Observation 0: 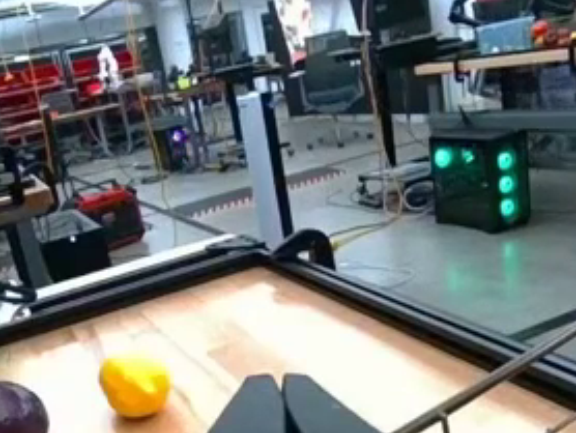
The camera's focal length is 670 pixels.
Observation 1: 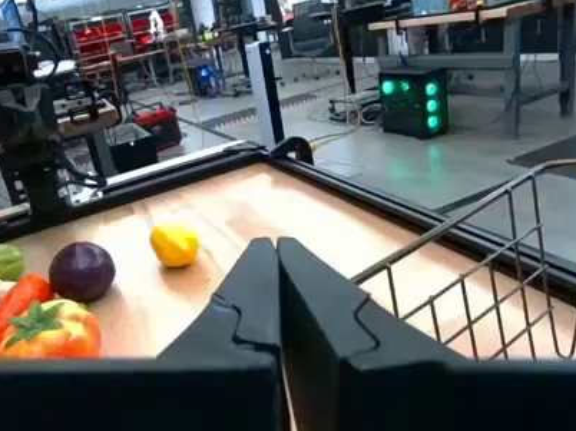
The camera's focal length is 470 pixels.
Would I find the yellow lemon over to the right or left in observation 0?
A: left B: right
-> A
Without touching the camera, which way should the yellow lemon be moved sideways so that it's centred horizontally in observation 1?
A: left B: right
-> B
